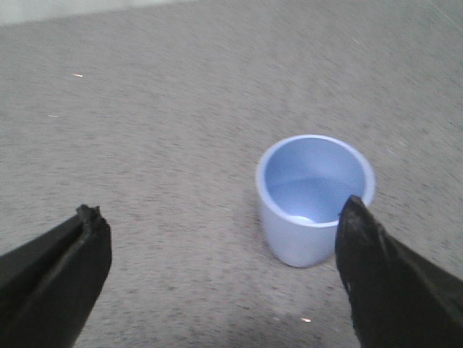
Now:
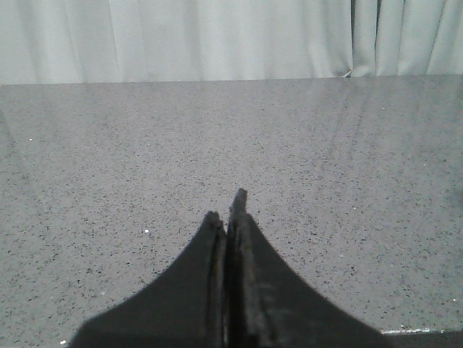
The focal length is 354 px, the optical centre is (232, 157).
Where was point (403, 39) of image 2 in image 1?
out of view
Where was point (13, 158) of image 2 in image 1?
out of view
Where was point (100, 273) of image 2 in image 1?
out of view
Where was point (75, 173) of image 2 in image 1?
out of view
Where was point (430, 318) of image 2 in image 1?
out of view
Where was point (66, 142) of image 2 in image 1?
out of view
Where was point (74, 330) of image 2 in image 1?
out of view
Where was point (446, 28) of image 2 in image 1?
out of view
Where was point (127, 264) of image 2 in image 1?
out of view
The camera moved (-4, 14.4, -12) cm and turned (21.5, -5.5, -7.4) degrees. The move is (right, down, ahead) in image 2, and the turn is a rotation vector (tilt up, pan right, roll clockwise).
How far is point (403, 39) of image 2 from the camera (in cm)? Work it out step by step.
In image 1: out of view, so can't triangulate
Depth by eye: about 79.1 cm
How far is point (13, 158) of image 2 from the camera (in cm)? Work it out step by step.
In image 1: out of view, so can't triangulate
Depth by eye: about 50.5 cm
